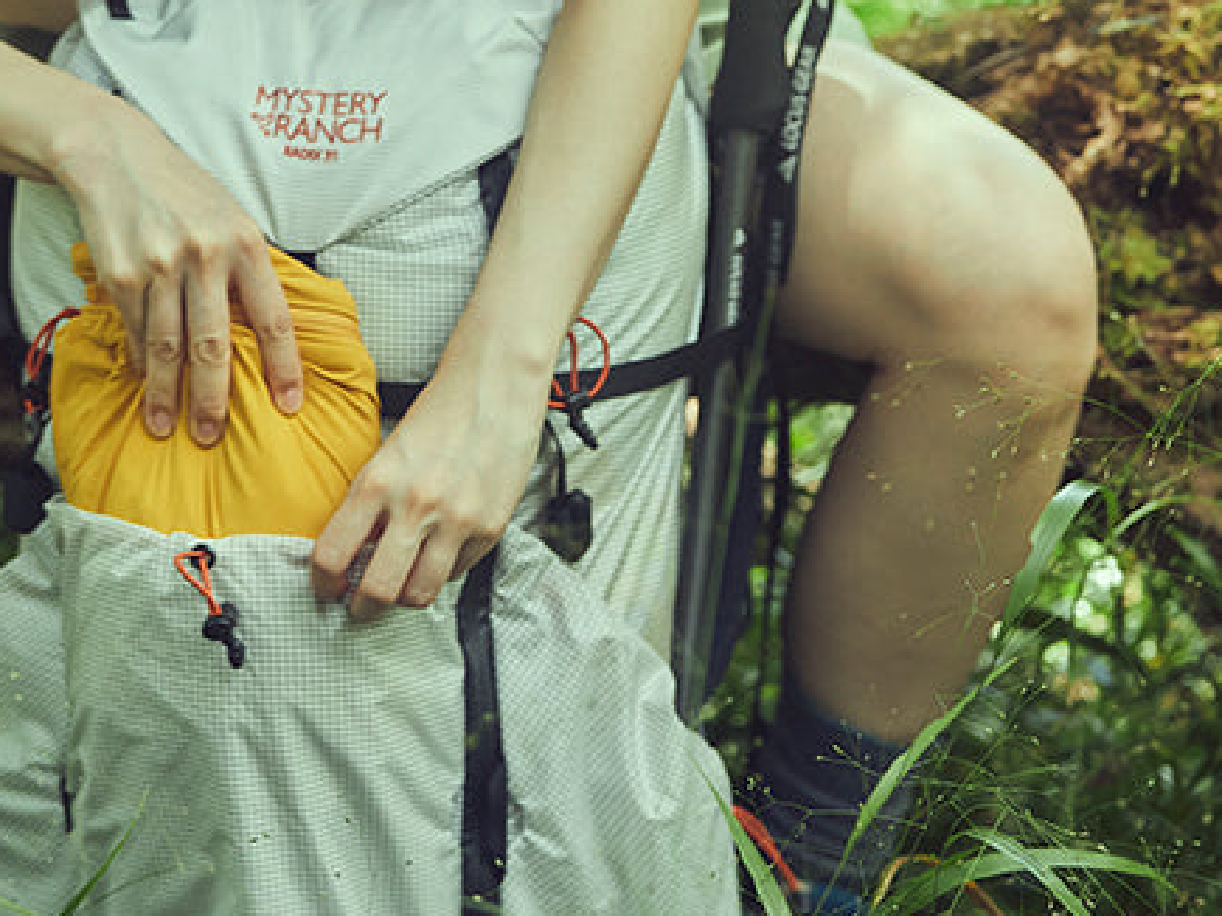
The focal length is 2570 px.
What is the length of the orange drawstring cord located at <209, 594> at its widest or tallest, whichever is longer, in mm? Digits only.
54
Please work out how wide the yellow fabric bundle is. Answer in mm. Digits only.
145
